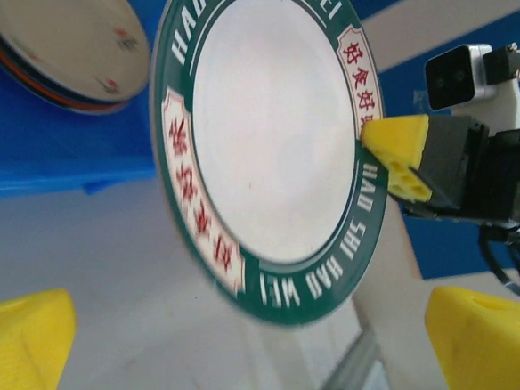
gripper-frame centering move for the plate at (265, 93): 0.9 cm to the right, then 3.3 cm up.
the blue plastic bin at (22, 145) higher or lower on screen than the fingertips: Higher.
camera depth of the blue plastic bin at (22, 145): 26.7 cm.
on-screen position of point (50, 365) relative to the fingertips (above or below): Below.
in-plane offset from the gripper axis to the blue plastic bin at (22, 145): 17.3 cm to the left, then 2.3 cm down.
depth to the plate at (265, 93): 17.4 cm.
